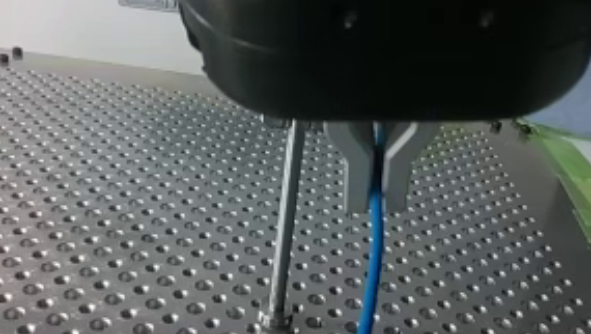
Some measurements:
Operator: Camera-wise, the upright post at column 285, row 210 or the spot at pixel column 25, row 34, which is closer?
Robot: The upright post at column 285, row 210
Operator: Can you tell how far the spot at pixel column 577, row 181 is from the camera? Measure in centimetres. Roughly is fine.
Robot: 53 cm
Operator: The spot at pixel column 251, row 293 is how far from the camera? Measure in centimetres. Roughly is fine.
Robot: 33 cm
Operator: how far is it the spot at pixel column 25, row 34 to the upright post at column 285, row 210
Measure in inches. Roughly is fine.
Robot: 40 in
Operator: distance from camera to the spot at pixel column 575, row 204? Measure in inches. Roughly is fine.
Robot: 19 in
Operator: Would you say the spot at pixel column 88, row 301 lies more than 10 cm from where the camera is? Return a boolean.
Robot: True
